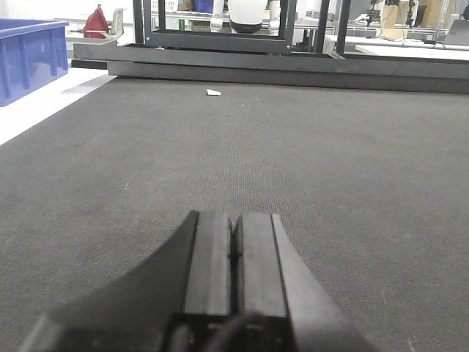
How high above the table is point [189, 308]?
0.158 m

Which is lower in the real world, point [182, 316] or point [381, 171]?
point [381, 171]

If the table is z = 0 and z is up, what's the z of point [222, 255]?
0.155 m

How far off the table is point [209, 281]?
0.157 m

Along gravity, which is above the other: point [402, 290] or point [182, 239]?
point [182, 239]

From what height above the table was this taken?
0.213 m

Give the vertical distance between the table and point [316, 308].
0.157 m

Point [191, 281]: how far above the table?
0.157 m

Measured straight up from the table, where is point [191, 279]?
0.157 m

